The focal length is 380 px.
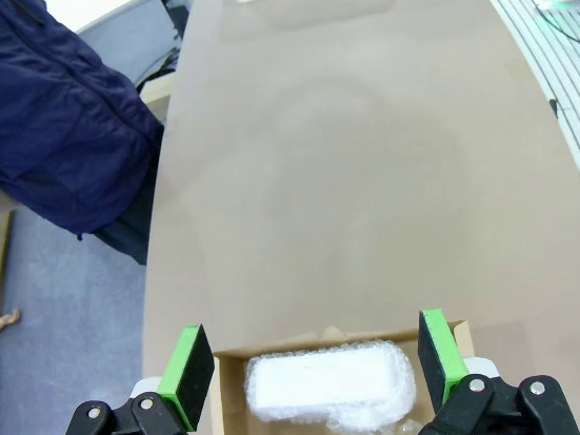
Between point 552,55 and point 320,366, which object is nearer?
point 320,366

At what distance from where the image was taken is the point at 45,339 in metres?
1.71

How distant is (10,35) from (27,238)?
6.792 ft

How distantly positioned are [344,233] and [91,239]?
1.79 meters

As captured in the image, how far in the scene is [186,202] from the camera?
534 millimetres

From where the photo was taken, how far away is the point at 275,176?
0.51 meters

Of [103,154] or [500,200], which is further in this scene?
[103,154]

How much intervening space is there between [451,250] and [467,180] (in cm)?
9.4

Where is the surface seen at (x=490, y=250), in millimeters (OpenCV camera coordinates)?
(228, 37, 395)

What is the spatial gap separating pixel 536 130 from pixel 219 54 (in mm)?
542

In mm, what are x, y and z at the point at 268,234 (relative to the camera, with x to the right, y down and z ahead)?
(-26, 21, 479)

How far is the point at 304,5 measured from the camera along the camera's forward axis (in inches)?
25.59

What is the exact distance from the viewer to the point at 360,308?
412 mm

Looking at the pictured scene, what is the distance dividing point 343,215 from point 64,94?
496mm

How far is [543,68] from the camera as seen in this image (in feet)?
2.02

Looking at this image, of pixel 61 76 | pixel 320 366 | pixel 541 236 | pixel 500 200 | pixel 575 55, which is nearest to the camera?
pixel 320 366

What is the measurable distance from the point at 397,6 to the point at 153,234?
0.56 metres

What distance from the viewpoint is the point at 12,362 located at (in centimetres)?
173.5

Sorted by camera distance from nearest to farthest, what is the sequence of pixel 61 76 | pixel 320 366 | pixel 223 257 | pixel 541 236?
pixel 320 366 < pixel 541 236 < pixel 223 257 < pixel 61 76

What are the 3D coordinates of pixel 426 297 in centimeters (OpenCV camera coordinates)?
(15.0, 8.8, 39.6)

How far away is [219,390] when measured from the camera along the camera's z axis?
0.32m

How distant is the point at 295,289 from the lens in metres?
0.44
